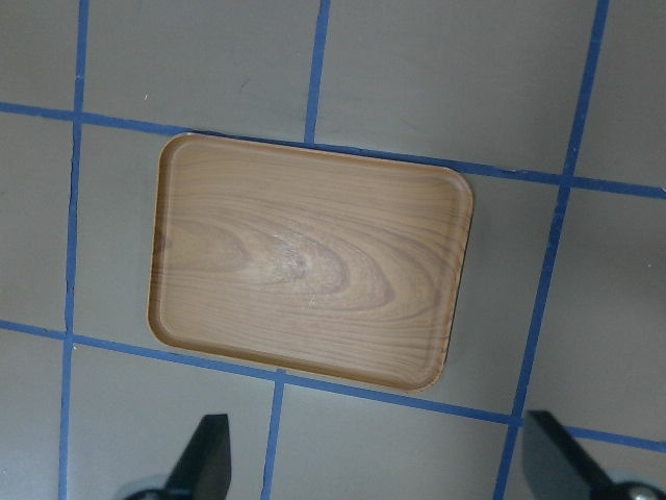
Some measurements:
Please verify whether the lens is less than 40 cm from the point at 247,135.
No.
how about the tray at 307,261, is it farther than 100 cm from the camera
No.
Give me the range from the camera to the point at 534,281.
The picture puts the point at 534,281 at a depth of 46.2 cm.
I need the depth offset of the point at 609,88 relative to the point at 211,420, please.
Along the depth axis, the point at 609,88 lies beyond the point at 211,420 by 28.6 cm.
Depth to the point at 292,426, please.
The camera is separated from the point at 292,426 by 51.8 cm.
The point at 487,186 is how far from the camera?
From the viewpoint of this photo, the point at 487,186 is 45.5 cm away.
Estimate how far from the lens the point at 118,434 is.
The range from the camera to the point at 118,434 is 54.9 cm.
What is the true 3D distance from the point at 247,135 to the tray at 307,261?
In the real scene, the point at 247,135 and the tray at 307,261 are separated by 13.8 cm, point to point.
